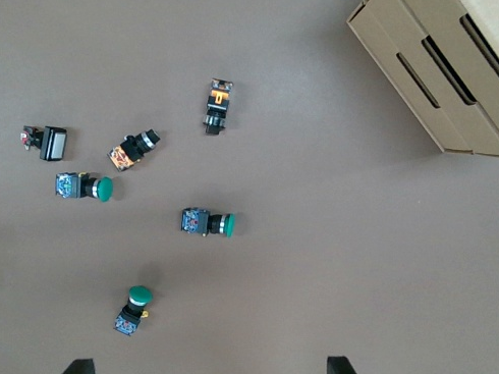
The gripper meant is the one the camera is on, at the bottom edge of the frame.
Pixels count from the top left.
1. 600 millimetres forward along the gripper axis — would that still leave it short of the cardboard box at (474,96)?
No
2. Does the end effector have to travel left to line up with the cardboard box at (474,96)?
No
